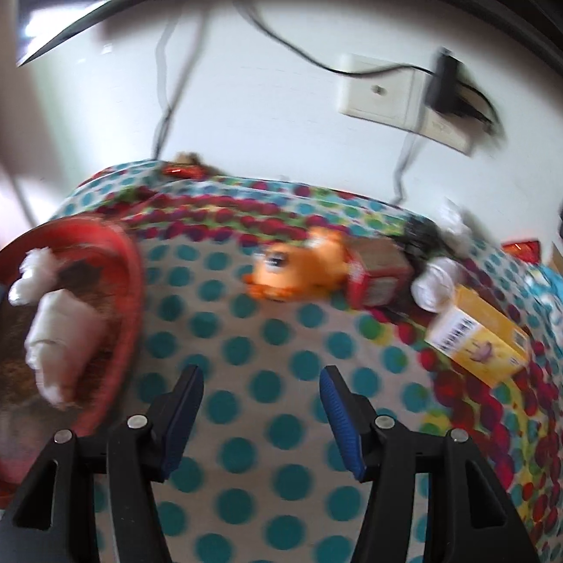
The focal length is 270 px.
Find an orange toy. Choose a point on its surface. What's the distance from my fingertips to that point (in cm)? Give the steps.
Where the fingertips would meet: pixel (262, 372), depth ≈ 12.9 cm
Orange toy: pixel (287, 272), depth ≈ 18.9 cm
Ahead = object depth − fingertip depth = 18.9 − 12.9 = 6.0 cm
Right of the fingertips ≈ 1.9 cm
Down from the fingertips ≈ -5.6 cm
Total distance = √(ahead² + right² + down²) = √(6.0² + 1.9² + (-5.6)²) = 8.4 cm
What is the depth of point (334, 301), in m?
0.22
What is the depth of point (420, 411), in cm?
15.7
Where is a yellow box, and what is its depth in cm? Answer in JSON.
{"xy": [475, 335], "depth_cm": 15.2}
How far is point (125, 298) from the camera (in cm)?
22.2
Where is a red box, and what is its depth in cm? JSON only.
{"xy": [379, 268], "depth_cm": 18.5}
